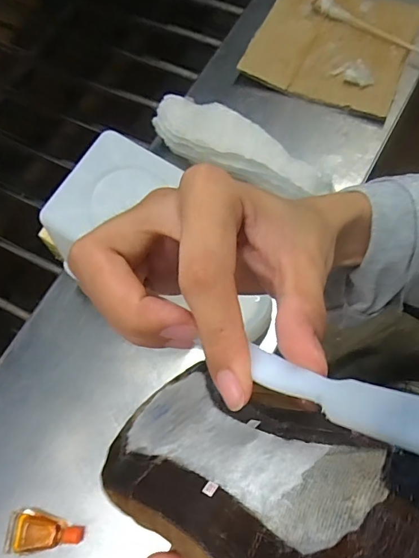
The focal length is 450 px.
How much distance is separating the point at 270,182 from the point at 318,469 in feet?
1.288

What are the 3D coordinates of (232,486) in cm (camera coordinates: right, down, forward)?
(0.8, 7.3, 14.5)

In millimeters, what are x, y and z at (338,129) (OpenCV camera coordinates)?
(149, -163, 536)

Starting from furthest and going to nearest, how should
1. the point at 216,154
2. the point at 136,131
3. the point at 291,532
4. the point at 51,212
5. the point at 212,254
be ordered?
the point at 136,131 → the point at 216,154 → the point at 51,212 → the point at 212,254 → the point at 291,532

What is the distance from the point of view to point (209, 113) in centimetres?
50.5

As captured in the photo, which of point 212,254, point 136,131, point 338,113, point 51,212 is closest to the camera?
point 212,254

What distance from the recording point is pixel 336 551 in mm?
92

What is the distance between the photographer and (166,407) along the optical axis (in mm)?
249

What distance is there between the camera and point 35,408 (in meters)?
0.416

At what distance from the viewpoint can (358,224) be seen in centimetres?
24.3

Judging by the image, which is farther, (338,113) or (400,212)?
(338,113)

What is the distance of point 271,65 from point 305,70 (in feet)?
0.137

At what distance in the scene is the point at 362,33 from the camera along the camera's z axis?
1.915 ft

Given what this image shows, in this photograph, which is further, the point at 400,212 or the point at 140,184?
the point at 140,184

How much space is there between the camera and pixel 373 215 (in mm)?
248

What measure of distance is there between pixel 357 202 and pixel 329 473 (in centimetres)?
16.4

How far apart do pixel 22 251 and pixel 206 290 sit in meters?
0.467

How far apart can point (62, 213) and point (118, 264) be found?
207mm

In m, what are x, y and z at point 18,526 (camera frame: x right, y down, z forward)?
(-0.161, 0.212, 0.358)

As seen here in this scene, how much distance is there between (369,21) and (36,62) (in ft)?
1.996

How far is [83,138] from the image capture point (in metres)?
1.025

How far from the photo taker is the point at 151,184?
1.207ft

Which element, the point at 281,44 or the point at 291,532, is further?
the point at 281,44
